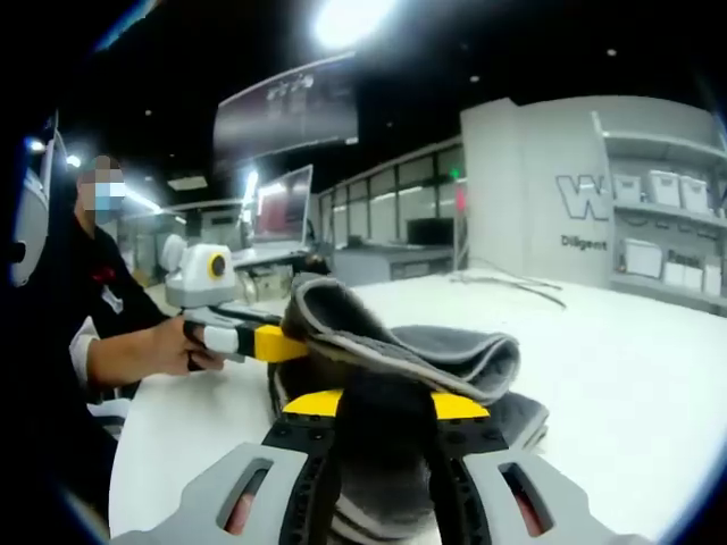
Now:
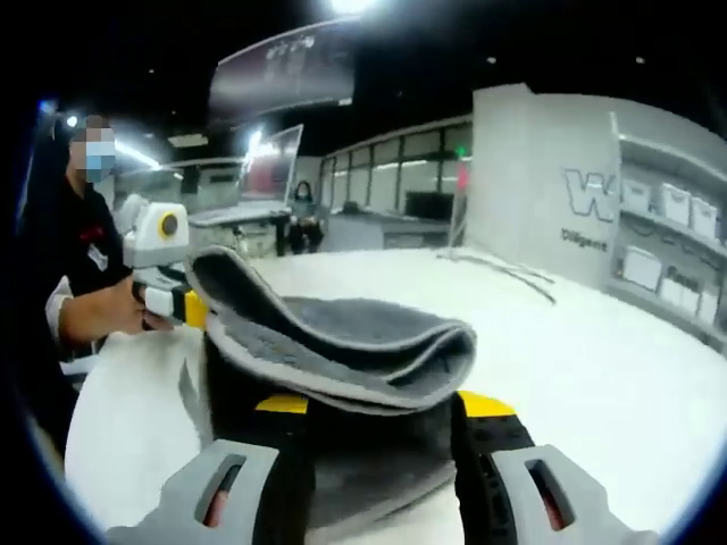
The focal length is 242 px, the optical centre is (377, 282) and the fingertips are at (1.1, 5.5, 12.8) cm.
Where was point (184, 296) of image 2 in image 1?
[254, 333]
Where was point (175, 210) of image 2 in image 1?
[221, 251]
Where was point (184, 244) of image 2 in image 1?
[231, 285]
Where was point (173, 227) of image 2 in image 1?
[221, 268]
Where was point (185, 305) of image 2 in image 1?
[255, 342]
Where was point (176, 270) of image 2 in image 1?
[227, 310]
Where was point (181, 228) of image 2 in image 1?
[228, 269]
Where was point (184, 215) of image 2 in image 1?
[229, 256]
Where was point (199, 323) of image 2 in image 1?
[272, 357]
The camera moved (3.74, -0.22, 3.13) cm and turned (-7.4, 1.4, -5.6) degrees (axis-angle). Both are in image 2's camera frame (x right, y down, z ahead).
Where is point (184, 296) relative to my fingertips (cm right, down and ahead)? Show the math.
In image 1: (254, 333)
Lens distortion: too large to triangulate
Depth by eye ≈ 14.2 cm
Right of the camera ≈ -14.9 cm
Down from the camera ≈ 1.1 cm
Offset = (right, down, depth) − fingertips = (-14.9, 1.1, 14.2) − (1.1, 5.5, 12.8) = (-16.0, -4.4, 1.4) cm
Between the fingers? no
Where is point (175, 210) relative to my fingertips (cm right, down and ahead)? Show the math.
In image 1: (221, 251)
Lens distortion: too large to triangulate
Depth by eye ≈ 17.4 cm
Right of the camera ≈ -20.7 cm
Down from the camera ≈ -7.4 cm
Offset = (right, down, depth) − fingertips = (-20.7, -7.4, 17.4) − (1.1, 5.5, 12.8) = (-21.8, -12.9, 4.6) cm
Between the fingers? no
